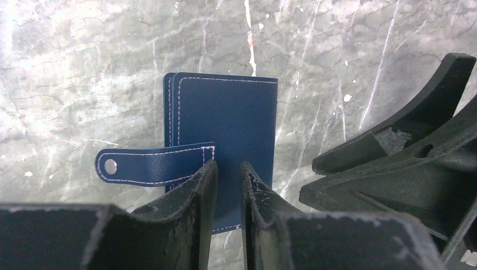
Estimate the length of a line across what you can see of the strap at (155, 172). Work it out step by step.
Physical size ≈ 2.1 cm
Opposite edges: (154, 149), (157, 185)
Apparent size = √((157 − 154)² + (185 − 149)²) = 36 px
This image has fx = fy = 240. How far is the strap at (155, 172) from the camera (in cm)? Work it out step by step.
Distance from the camera = focal length × physical size ÷ apparent size = 240 × 2.1 ÷ 36 = 14.0 cm
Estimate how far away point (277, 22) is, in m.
0.18
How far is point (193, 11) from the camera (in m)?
0.16
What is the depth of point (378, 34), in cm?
20.8
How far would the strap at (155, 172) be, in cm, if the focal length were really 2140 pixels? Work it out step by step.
Distance from the camera = focal length × physical size ÷ apparent size = 2140 × 2.1 ÷ 36 = 124.8 cm
